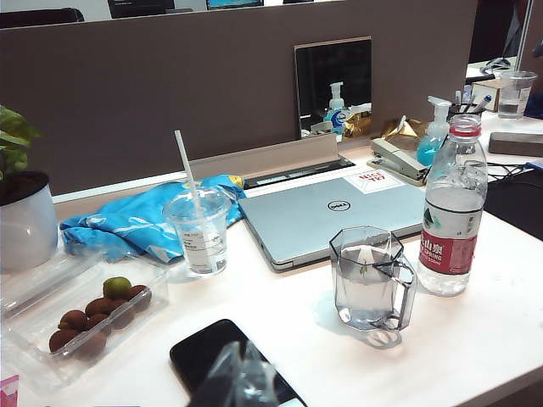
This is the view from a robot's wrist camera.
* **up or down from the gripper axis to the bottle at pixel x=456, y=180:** Down.
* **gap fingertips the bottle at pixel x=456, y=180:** 40 centimeters.
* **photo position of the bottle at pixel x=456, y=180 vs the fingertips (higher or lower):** Higher.
